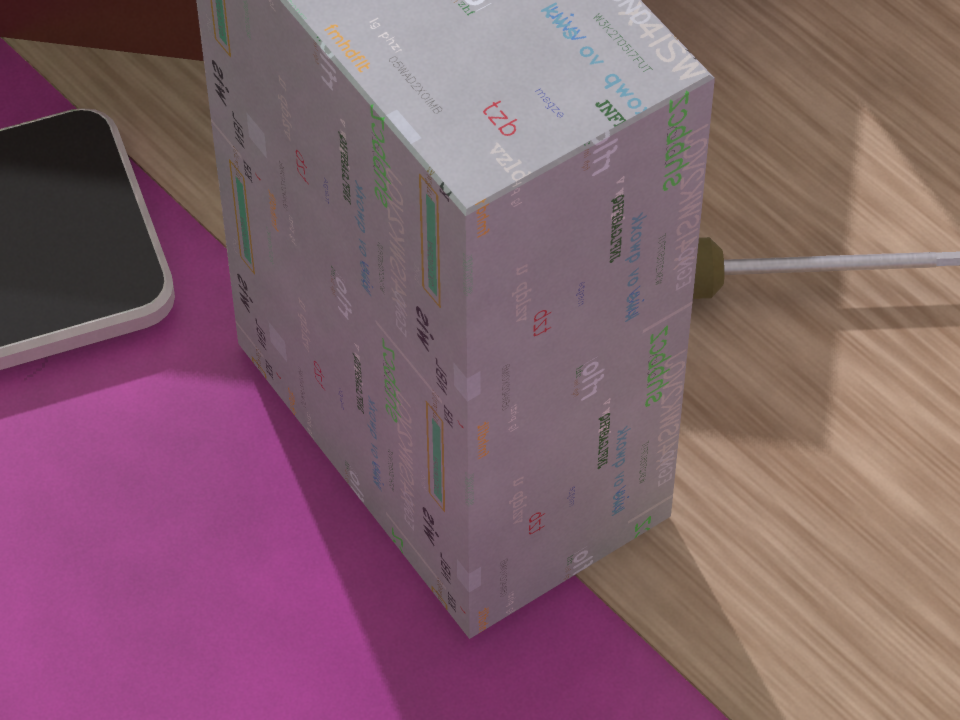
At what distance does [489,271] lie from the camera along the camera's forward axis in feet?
1.858

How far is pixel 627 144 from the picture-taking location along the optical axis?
1.848ft

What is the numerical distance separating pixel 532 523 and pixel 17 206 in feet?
0.555

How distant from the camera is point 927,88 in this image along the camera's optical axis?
0.772 meters

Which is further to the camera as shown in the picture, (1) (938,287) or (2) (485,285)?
(1) (938,287)

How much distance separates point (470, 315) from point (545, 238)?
21 mm

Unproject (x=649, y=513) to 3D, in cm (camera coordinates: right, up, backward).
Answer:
(3.9, -3.6, -69.0)

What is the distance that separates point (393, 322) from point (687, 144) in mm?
77

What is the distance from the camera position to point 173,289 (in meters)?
0.730

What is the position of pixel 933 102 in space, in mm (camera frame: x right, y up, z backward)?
(117, 67, -769)

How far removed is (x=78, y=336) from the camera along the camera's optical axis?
721 mm

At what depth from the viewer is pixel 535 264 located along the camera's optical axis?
0.575 meters

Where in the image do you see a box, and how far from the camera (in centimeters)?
(469, 264), 56.0 centimeters

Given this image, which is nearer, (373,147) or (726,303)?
(373,147)

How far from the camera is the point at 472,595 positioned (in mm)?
665

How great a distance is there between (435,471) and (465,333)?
68 millimetres

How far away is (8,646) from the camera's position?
682mm
